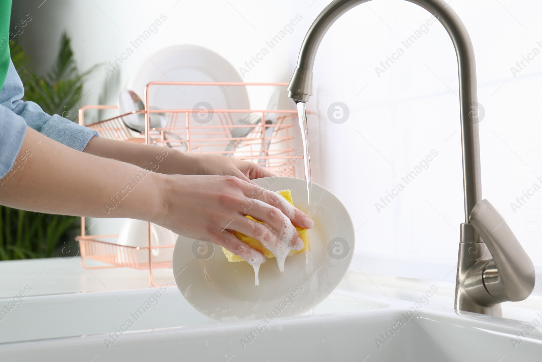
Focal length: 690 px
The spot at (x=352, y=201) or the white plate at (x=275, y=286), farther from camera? the spot at (x=352, y=201)
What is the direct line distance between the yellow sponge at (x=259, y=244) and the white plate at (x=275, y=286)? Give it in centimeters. 6.4 cm
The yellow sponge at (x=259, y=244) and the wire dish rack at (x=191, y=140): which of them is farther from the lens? the wire dish rack
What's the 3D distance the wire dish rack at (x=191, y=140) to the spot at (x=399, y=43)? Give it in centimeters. 36.5 cm
